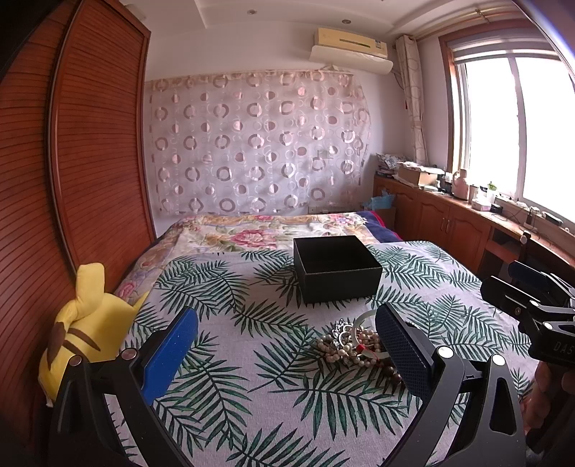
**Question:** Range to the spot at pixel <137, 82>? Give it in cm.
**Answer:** approximately 79.1 centimetres

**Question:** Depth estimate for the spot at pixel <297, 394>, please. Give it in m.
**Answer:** approximately 0.199 metres

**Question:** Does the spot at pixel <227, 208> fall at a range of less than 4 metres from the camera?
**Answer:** yes

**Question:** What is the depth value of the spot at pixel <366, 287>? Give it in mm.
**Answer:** approximately 335 millimetres

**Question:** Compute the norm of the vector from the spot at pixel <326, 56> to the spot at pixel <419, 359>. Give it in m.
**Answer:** approximately 2.447 metres

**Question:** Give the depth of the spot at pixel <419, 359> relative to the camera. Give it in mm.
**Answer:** approximately 64 millimetres

